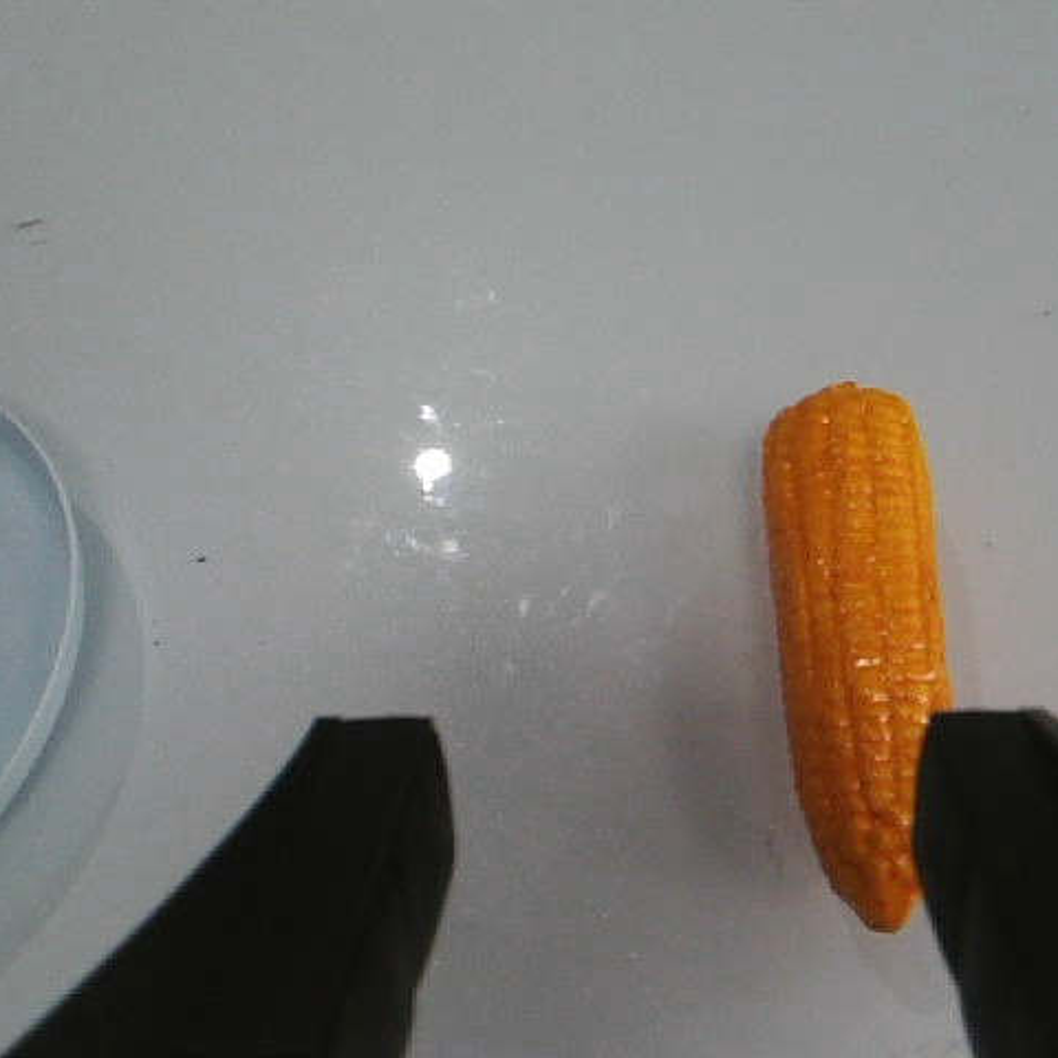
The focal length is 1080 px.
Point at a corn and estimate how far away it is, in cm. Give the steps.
Pixel: (851, 527)
Opposite edges: (837, 387), (889, 931)
Apparent size = √((889 − 837)² + (931 − 387)²) = 546 px
Actual size ≈ 13.4 cm
Distance = focal length × actual size ÷ apparent size = 1080 × 13.4 ÷ 546 = 26.5 cm
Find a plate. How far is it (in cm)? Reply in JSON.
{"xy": [18, 556], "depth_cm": 32.7}
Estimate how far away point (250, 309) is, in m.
0.365
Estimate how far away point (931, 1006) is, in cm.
26.1
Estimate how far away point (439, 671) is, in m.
0.304
